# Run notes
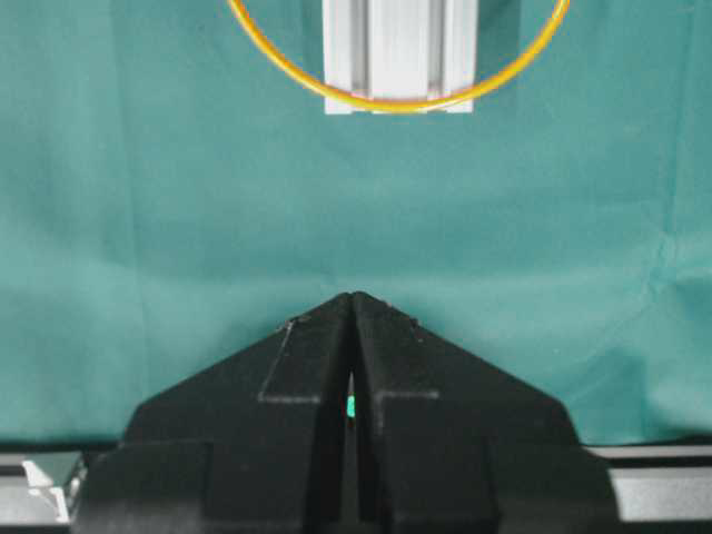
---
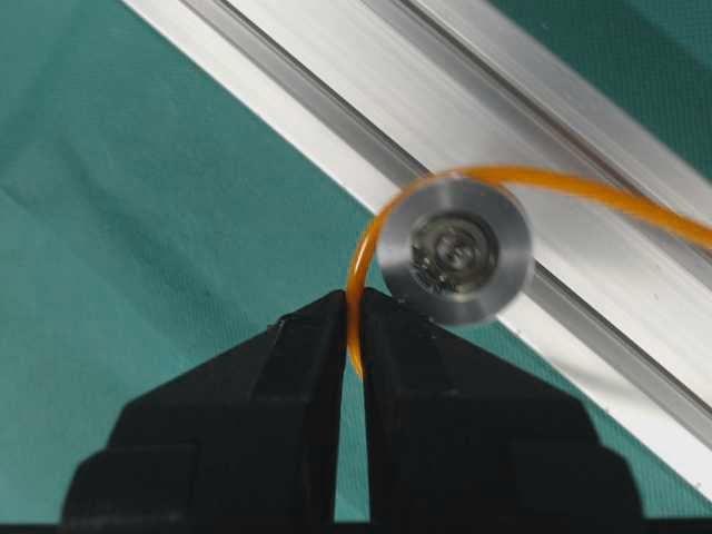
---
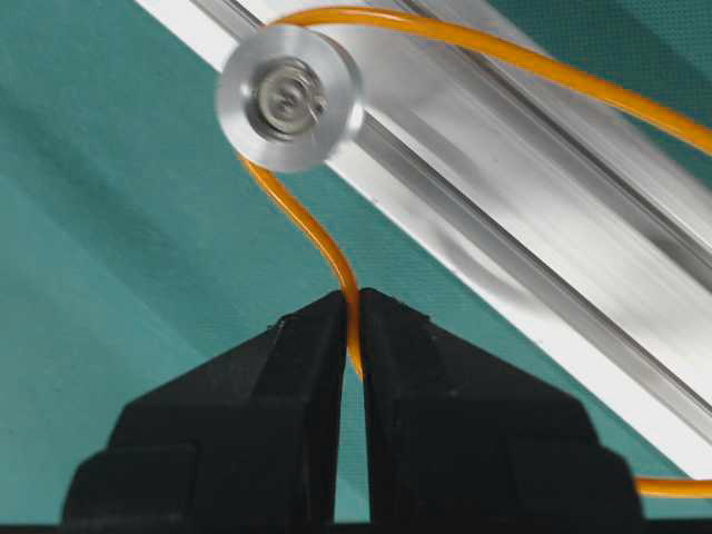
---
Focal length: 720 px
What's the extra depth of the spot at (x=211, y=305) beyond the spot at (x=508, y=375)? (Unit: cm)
16.4 cm.
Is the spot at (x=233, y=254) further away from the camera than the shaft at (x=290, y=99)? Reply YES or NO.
YES.
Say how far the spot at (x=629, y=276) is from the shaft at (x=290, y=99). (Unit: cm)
10.2 cm.
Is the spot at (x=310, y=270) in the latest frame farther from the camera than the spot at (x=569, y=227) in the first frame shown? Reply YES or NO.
NO.
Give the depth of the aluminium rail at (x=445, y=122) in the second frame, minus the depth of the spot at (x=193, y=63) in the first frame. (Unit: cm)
-13.0 cm.
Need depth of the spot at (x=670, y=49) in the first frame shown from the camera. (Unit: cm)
31.6 cm.
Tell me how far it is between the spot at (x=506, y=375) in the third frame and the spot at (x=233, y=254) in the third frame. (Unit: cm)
16.9 cm.
